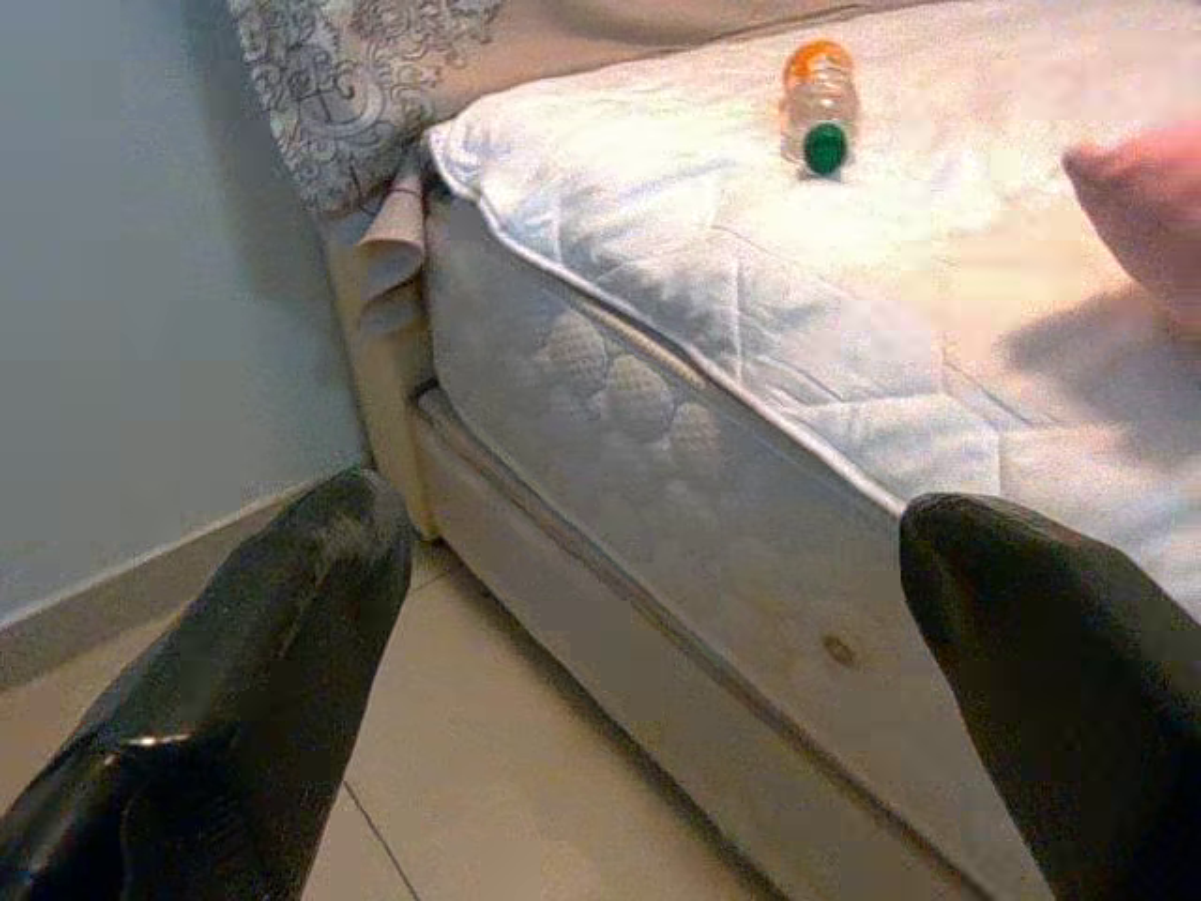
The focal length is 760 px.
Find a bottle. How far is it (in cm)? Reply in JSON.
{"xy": [819, 107], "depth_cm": 54.5}
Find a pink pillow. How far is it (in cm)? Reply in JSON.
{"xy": [1136, 186], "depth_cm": 30.6}
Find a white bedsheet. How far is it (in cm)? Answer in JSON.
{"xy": [924, 314], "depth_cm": 42.1}
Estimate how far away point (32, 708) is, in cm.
87.3
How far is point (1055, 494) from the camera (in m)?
0.346
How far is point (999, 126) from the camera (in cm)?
60.2
